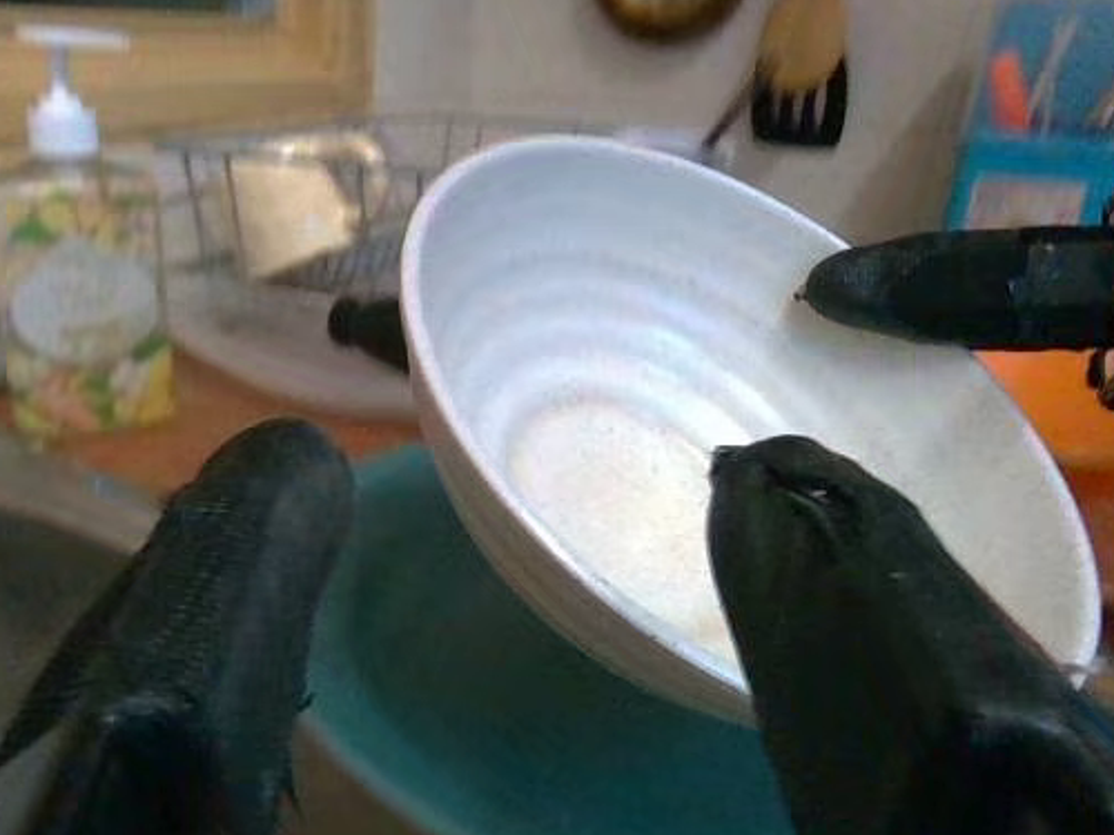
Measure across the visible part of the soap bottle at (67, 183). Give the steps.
Actual size ~ 18.1 cm
Opposite edges: (47, 27), (101, 431)
Size in the image = sqrt((101 - 47)**2 + (431 - 27)**2) = 408 px
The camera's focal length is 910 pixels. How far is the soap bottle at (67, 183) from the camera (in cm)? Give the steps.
Distance from the camera = focal length * actual size / size in the image = 910 * 18.1 / 408 = 40.4 cm
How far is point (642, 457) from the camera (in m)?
0.248
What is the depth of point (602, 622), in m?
0.141
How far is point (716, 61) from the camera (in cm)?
78.8
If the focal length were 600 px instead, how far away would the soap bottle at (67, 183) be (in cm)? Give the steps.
Distance from the camera = focal length * actual size / size in the image = 600 * 18.1 / 408 = 26.6 cm
